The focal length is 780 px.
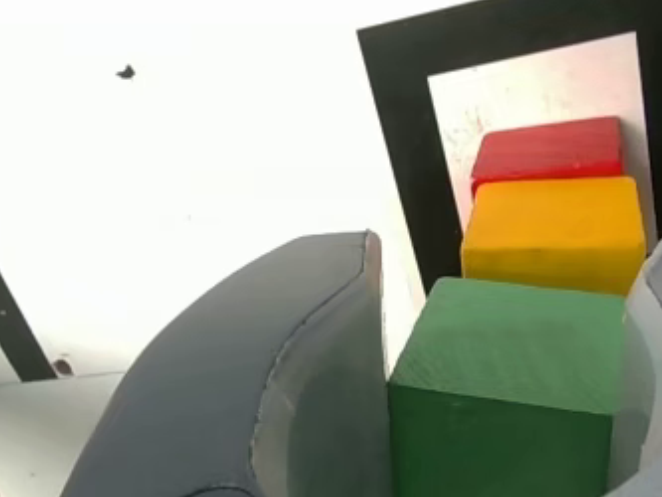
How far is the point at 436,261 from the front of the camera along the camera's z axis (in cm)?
26.7

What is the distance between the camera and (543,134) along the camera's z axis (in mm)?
229

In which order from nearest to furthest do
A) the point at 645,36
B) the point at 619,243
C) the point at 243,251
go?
1. the point at 619,243
2. the point at 645,36
3. the point at 243,251

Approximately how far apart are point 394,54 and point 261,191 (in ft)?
0.220

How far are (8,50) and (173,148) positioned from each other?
0.064 meters

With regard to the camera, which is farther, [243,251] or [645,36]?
[243,251]

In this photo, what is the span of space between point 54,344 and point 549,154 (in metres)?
0.221

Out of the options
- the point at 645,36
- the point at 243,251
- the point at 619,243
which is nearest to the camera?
the point at 619,243

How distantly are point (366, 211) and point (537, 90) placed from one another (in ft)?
0.225

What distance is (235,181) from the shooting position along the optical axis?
0.274 meters

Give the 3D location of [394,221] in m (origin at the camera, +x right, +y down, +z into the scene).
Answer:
(0.022, -0.009, 0.264)

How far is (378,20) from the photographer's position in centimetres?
23.8

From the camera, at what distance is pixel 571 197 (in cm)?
18.8

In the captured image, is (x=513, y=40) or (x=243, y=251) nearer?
(x=513, y=40)

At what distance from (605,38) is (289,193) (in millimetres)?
112

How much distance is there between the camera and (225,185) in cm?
27.5

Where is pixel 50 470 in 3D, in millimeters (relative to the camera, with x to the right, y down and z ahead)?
(-132, 105, 367)

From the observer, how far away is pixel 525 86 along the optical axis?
9.21 inches

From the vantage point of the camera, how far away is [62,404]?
0.345 meters

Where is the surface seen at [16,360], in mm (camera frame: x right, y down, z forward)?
(-135, 49, 340)

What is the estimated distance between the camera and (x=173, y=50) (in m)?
0.259

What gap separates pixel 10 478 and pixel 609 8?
1.096ft
